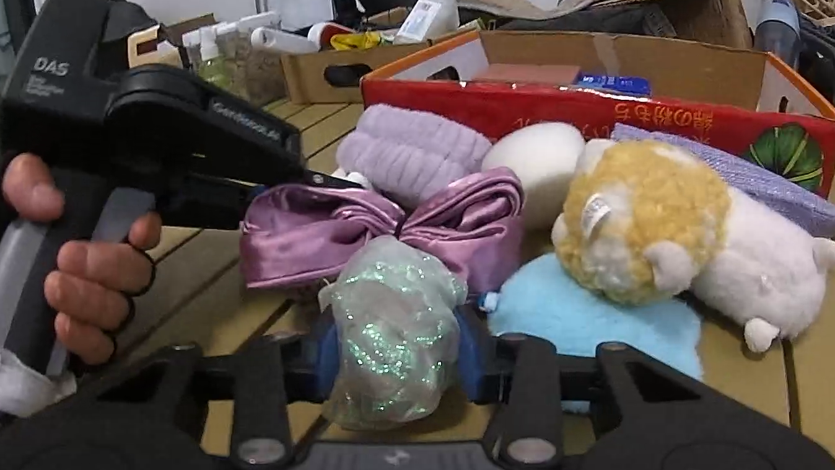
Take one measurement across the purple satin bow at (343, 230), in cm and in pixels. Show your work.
Actual size ≈ 11.6 cm
Endpoints: (243, 230), (523, 230)
Size in the image = 523 - 243 = 280 px
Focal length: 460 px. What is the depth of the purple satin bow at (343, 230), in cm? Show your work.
Depth = focal length * actual size / size in the image = 460 * 11.6 / 280 = 19.1 cm
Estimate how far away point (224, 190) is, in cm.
22.2
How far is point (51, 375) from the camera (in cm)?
13.7
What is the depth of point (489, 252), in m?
0.175
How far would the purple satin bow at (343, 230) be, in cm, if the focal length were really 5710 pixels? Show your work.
Depth = focal length * actual size / size in the image = 5710 * 11.6 / 280 = 236.6 cm
